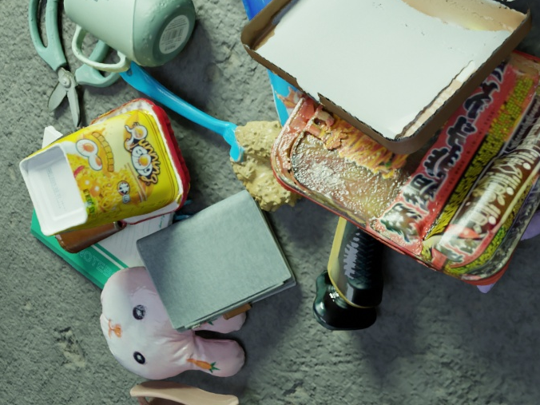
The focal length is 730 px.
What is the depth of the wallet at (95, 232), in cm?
81.1
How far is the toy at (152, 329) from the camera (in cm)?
75.7
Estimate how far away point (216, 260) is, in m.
0.692
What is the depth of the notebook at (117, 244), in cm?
83.3
